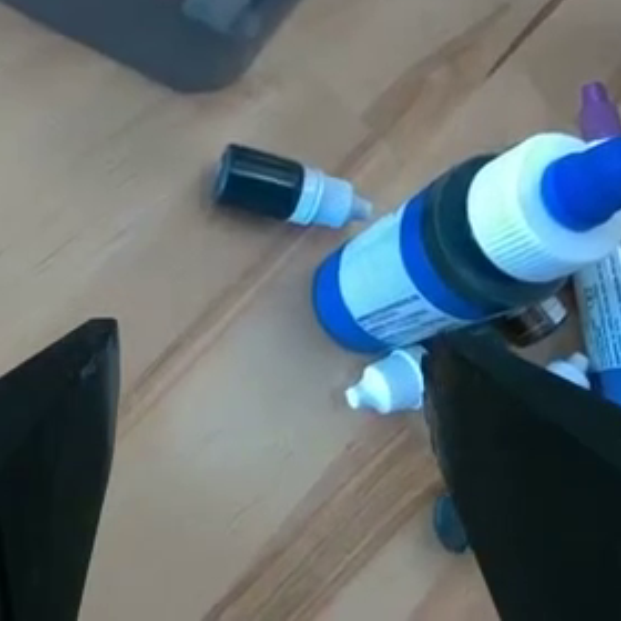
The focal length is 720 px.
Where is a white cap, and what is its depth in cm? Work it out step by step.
Location: (387, 391)
Opposite edges: (383, 413), (385, 358)
Apparent span = √((385 - 383)² + (413 - 358)²) = 55 px
True span ≈ 1.6 cm
Depth = focal length · true span / apparent span = 720 · 1.6 / 55 = 20.9 cm
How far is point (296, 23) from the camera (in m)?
0.259
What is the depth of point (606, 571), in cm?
6.6
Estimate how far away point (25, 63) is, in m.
0.227
